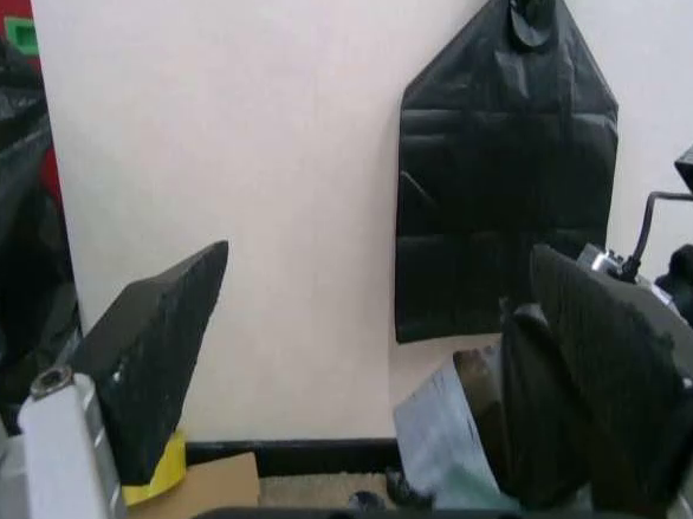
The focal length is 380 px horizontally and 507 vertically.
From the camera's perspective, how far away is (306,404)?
1.976 feet

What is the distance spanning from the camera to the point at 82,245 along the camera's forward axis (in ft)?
1.627

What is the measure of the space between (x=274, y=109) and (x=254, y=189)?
0.082 meters

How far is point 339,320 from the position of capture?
1.836 ft

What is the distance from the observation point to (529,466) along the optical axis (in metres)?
0.246

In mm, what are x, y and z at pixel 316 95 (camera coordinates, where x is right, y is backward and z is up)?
(-37, -474, 154)

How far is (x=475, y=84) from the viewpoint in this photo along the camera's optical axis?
1.519ft

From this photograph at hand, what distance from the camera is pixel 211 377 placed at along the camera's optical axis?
564mm

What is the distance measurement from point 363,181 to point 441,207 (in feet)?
0.344

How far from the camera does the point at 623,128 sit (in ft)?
1.690

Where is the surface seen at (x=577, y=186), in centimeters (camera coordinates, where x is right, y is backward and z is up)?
(31.2, -50.9, 7.4)

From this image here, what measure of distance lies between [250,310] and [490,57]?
1.310ft

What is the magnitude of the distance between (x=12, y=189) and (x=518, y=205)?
598 mm

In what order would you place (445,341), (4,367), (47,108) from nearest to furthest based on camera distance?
(4,367)
(47,108)
(445,341)

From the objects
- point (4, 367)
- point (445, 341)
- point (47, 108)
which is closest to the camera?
point (4, 367)

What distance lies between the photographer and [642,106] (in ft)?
1.660

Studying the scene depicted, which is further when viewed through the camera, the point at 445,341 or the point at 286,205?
the point at 445,341

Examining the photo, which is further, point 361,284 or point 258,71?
point 361,284

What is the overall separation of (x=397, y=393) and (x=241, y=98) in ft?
1.314

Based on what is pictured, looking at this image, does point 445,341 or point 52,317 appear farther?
point 445,341

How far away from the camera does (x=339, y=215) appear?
516 mm

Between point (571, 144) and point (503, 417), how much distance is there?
35.6 centimetres

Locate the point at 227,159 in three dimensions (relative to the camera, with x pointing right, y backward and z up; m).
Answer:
(-0.151, -0.485, 0.096)
